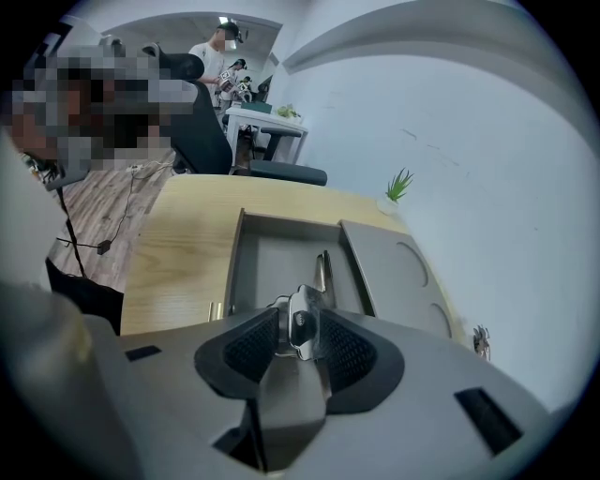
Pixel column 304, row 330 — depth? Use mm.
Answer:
94 mm.
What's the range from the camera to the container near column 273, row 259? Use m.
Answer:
0.169 m.
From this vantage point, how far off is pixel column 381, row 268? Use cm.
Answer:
15.5 cm.
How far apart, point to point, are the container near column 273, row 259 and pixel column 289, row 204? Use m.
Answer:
0.121 m.
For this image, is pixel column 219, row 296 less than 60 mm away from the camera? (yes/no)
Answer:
No.
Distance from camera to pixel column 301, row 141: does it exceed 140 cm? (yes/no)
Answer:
No.
